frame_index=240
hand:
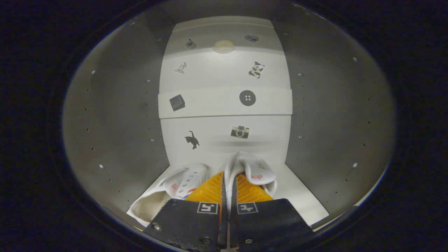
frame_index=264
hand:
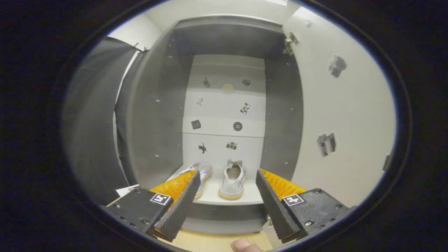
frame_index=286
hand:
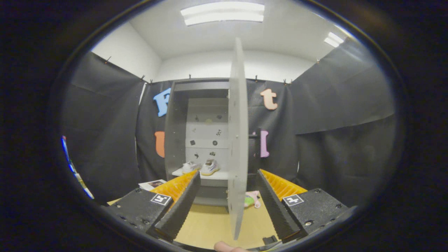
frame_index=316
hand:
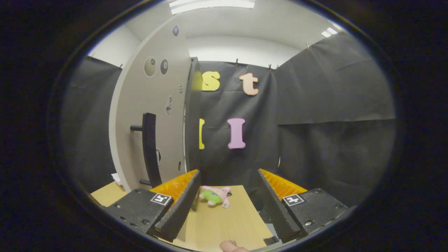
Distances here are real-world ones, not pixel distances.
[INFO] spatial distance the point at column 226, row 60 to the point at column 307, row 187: 1.63m.
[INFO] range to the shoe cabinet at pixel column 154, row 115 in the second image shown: 0.23m.
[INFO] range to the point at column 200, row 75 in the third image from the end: 0.44m.
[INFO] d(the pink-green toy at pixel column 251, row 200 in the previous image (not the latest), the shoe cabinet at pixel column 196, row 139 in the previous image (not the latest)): 0.66m.
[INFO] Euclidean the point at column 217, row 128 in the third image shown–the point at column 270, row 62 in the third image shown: 1.52m.
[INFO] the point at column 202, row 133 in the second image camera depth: 0.44m.
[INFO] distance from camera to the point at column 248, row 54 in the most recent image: 1.10m.
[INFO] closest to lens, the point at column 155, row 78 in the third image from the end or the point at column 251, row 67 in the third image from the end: The point at column 155, row 78 in the third image from the end.
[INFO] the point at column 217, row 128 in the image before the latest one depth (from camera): 0.83m.
